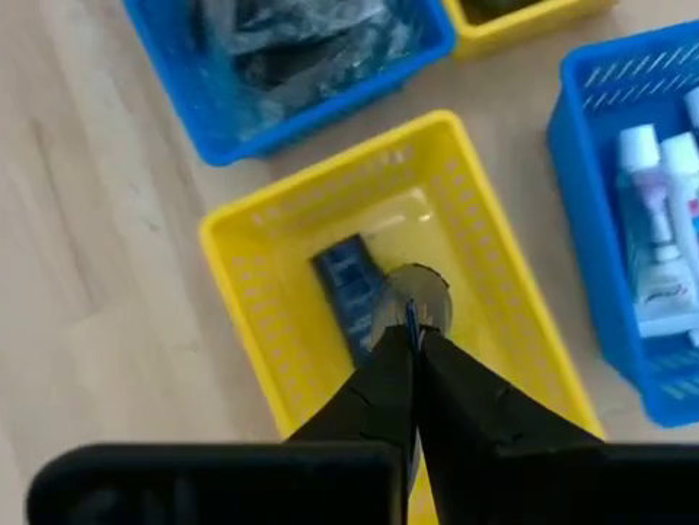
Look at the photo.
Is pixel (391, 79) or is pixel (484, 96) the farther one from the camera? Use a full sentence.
Of pixel (391, 79) and pixel (484, 96), the more distant from the viewpoint is pixel (484, 96).
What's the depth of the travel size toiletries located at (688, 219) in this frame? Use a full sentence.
The travel size toiletries located at (688, 219) lies at roughly 21.4 cm from the camera.
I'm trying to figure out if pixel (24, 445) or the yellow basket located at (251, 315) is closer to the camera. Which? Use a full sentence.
Between pixel (24, 445) and the yellow basket located at (251, 315), the lens is nearest to the yellow basket located at (251, 315).
